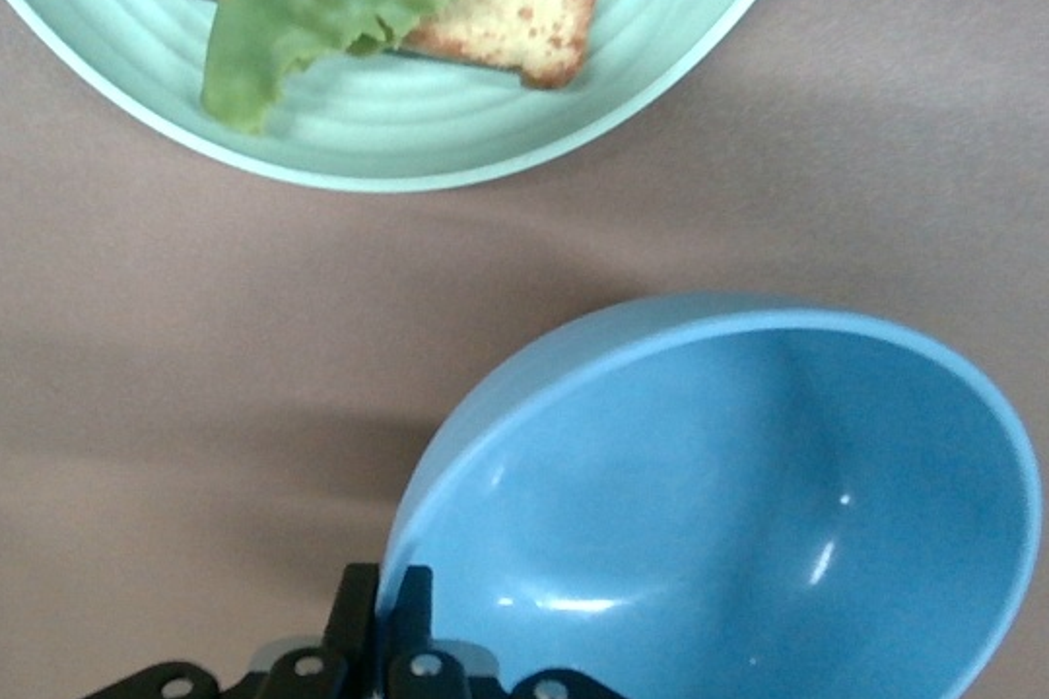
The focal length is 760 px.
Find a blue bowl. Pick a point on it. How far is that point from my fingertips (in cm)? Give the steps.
Where the fingertips would meet: pixel (386, 636), depth ≈ 16.4 cm
Blue bowl: pixel (748, 509), depth ≈ 19.1 cm
Ahead = object depth - fingertip depth = 19.1 - 16.4 = 2.7 cm
Right of the fingertips ≈ 9.1 cm
Down from the fingertips ≈ -2.2 cm
Distance = sqrt(ahead^2 + right^2 + down^2) = sqrt(2.7^2 + 9.1^2 + (-2.2)^2) = 9.7 cm
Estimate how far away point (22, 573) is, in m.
0.252
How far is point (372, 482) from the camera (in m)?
0.236
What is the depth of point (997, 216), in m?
0.203
